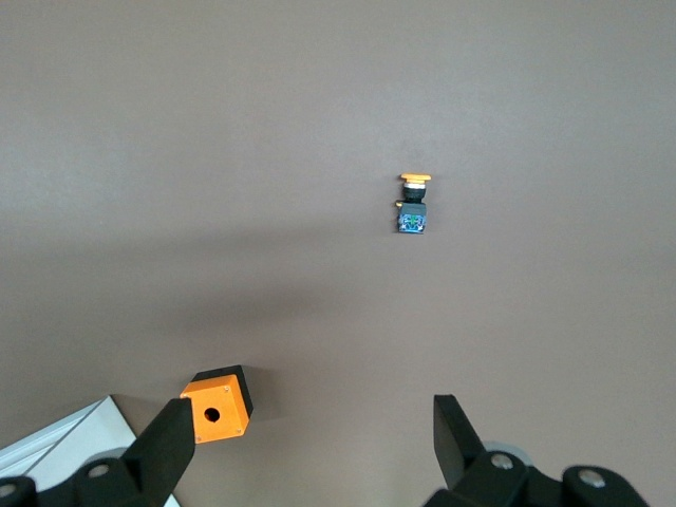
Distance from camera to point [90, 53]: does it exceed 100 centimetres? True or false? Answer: False.
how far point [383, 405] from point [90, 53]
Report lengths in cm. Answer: The distance of point [383, 405] from point [90, 53] is about 63.6 centimetres.
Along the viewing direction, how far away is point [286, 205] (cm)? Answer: The distance from the camera to point [286, 205] is 56.3 centimetres.
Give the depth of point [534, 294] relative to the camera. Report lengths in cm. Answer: The range from the camera to point [534, 294] is 58.0 centimetres.
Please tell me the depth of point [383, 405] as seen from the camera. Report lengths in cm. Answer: The camera is separated from point [383, 405] by 61.8 centimetres.
